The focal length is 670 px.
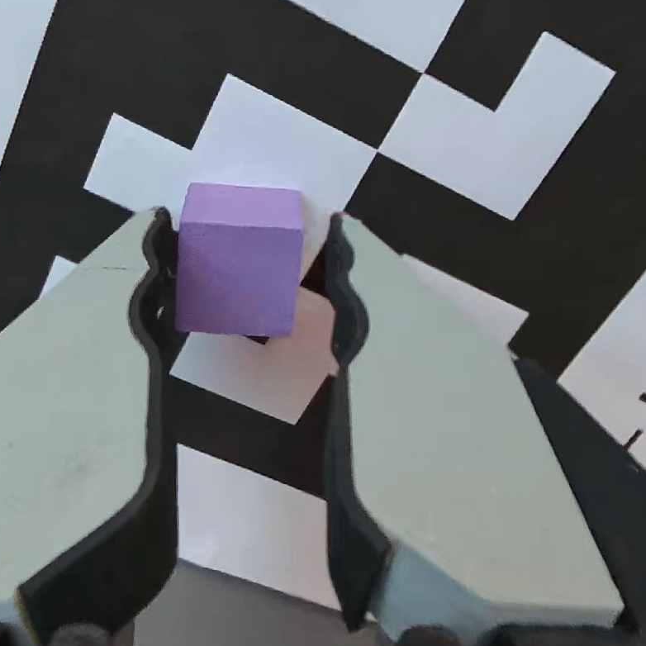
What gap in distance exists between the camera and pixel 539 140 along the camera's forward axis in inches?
6.11

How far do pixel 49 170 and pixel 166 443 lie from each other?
0.301 feet

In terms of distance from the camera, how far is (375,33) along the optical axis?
0.457 feet

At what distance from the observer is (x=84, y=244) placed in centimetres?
15.3

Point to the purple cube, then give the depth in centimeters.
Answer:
(235,266), 13.4 centimeters

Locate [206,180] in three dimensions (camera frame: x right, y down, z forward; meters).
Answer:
(-0.028, -0.034, 0.149)

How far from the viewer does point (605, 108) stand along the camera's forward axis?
0.154 meters

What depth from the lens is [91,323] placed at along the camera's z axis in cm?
9.7

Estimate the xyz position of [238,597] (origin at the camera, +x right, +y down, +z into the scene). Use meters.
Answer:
(-0.029, 0.085, 0.212)

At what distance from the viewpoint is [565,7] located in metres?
0.142

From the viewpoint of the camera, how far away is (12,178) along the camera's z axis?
143 mm

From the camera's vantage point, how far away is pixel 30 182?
0.472 ft
